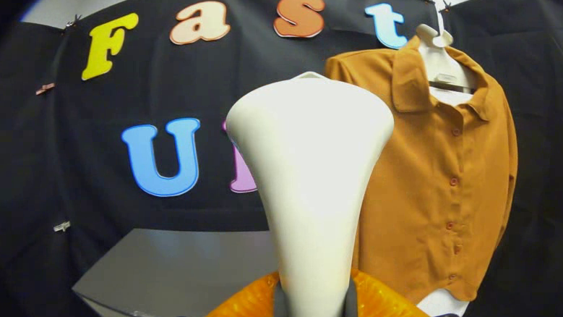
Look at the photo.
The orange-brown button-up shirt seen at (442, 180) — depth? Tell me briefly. The orange-brown button-up shirt seen at (442, 180) sits about 13.1 in away.
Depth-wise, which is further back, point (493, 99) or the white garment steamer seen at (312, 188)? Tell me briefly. That would be point (493, 99).
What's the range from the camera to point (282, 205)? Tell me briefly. Roughly 4.0 in from the viewpoint.
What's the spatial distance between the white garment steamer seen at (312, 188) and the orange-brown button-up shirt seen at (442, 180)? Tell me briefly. Somewhere around 13.8 in.
